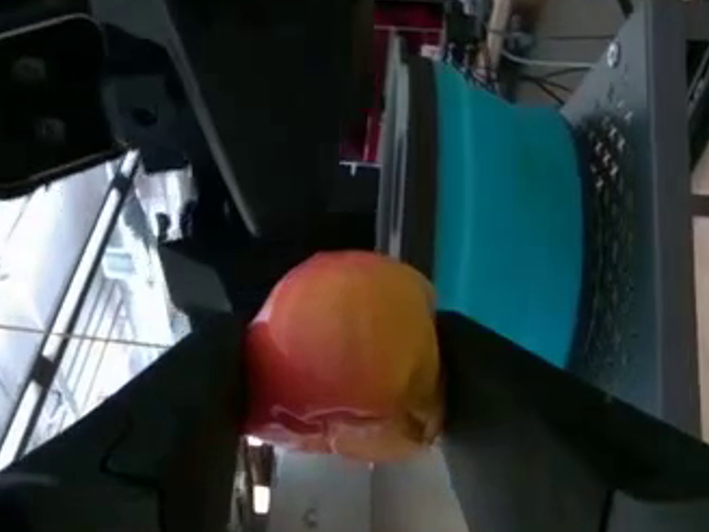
What's the grasp width for the small orange fruit located at (340, 347)?
=> I'd put it at 25 millimeters.
distance camera the small orange fruit located at (340, 347)
=> Maybe 85 millimeters.
